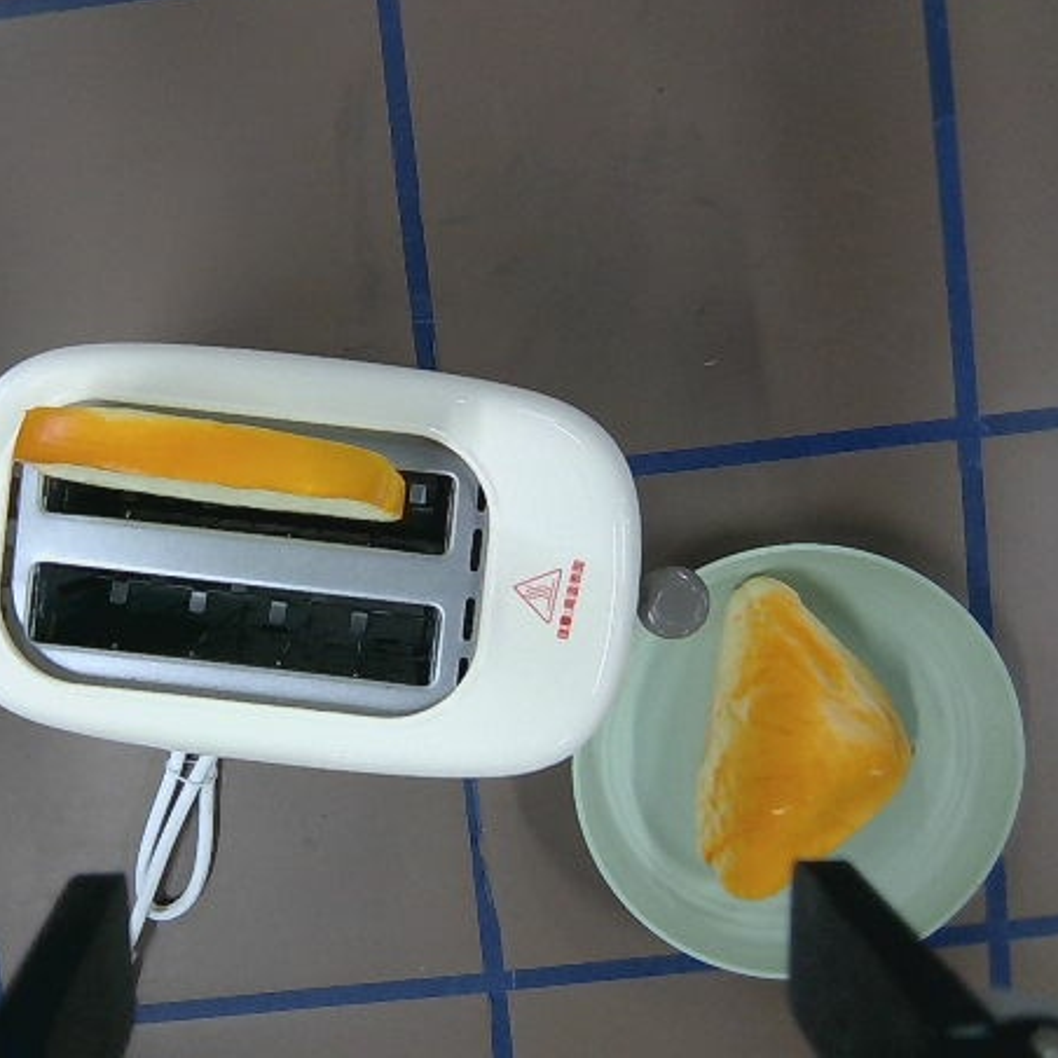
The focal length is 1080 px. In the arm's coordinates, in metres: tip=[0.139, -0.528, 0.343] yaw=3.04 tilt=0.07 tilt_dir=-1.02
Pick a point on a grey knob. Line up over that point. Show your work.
Grey knob: at (672, 605)
Spot straight below the gripper: (439, 661)
Gap right in the picture ≈ 0.078 m
Gap up in the picture ≈ 0.015 m
Picture right, in the arm's axes = (cos(yaw), sin(yaw)) = (cos(3.04), sin(3.04)) = (-0.995, 0.101)
Picture up, in the arm's axes = (-sin(yaw), cos(yaw)) = (-0.101, -0.995)
Move = gap right · picture right + gap up · picture up = 0.078 · (-0.995, 0.101) + 0.015 · (-0.101, -0.995) = (-0.079, -0.007) m
Target = tip + move = (0.139, -0.528) + (-0.079, -0.007) = (0.060, -0.535) m
Length of the move = √((-0.079)² + (-0.007)²) = 0.079 m
Lined up to begin with (within 0.02 m)? 0.079 ≥ 0.02, so no
